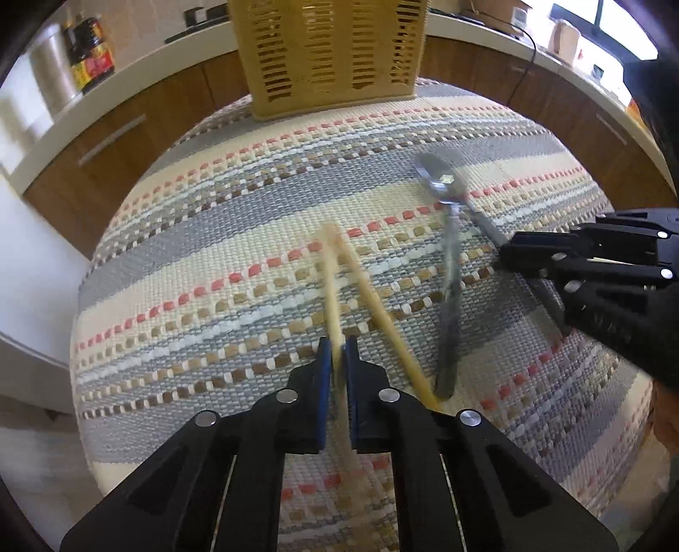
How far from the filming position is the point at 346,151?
0.194 meters

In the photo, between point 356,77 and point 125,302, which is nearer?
point 125,302

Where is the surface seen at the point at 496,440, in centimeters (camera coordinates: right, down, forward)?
(4.5, 4.5, 5.4)

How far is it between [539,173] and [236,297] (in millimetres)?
295

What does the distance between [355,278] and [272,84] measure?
0.662 feet

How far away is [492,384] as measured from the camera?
11.8 centimetres

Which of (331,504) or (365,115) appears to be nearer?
(331,504)

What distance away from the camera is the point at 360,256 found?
0.501ft

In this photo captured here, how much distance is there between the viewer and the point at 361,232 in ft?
0.521

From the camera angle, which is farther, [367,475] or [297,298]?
[297,298]

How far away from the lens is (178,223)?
169mm

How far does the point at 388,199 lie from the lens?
0.562 ft

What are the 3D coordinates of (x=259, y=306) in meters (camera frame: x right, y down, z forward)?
(-0.044, 0.014, 0.141)

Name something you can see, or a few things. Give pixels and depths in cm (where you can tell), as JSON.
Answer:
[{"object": "striped woven mat", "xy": [212, 221], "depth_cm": 16.8}, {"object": "slatted yellow basket", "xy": [329, 55]}]

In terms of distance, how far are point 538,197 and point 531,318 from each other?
0.123 metres

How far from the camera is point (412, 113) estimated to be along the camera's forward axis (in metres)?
0.223

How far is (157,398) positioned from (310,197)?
16.6cm

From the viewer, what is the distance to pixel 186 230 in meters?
0.166
